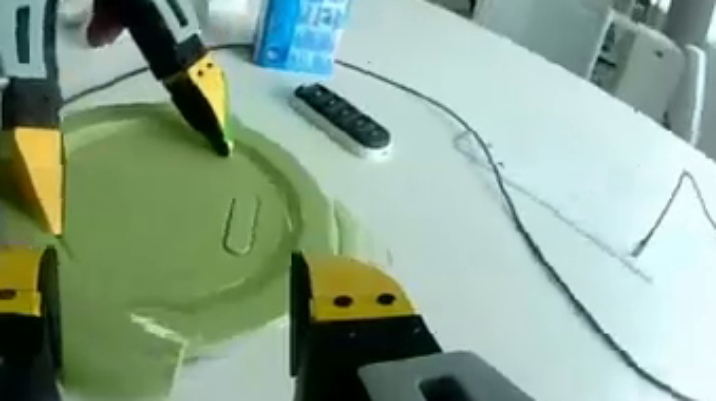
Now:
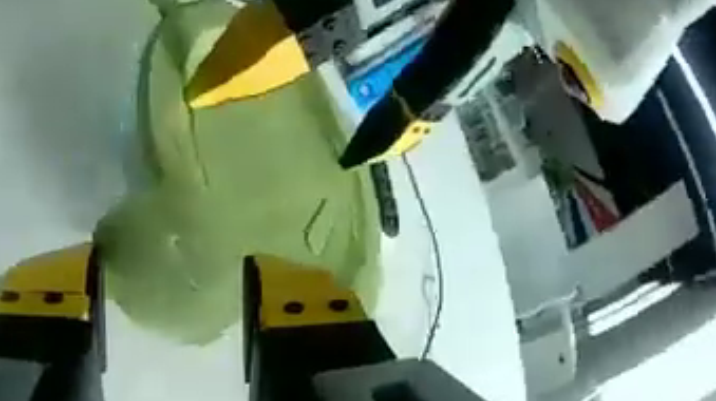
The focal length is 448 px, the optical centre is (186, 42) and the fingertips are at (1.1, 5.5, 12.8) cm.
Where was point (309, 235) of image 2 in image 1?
[226, 241]
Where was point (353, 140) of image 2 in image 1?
[197, 127]
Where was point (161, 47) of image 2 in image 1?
[4, 202]
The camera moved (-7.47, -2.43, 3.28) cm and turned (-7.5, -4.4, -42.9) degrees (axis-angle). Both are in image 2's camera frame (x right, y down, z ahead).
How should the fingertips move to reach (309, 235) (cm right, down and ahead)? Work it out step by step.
In image 1: (226, 241)
Lens distortion: too large to triangulate
Depth ≈ 17.7 cm
Right of the camera ≈ 5.3 cm
Down from the camera ≈ 8.4 cm
Offset = (right, down, depth) - fingertips = (5.3, 8.4, 17.7) - (1.1, 5.5, 12.8) = (4.2, 2.9, 4.9) cm
Between the fingers? no
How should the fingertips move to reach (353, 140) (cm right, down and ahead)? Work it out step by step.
In image 1: (197, 127)
Lens distortion: too large to triangulate
Depth ≈ 22.7 cm
Right of the camera ≈ 9.1 cm
Down from the camera ≈ 5.3 cm
Offset = (right, down, depth) - fingertips = (9.1, 5.3, 22.7) - (1.1, 5.5, 12.8) = (8.0, -0.2, 9.9) cm
Between the fingers? no
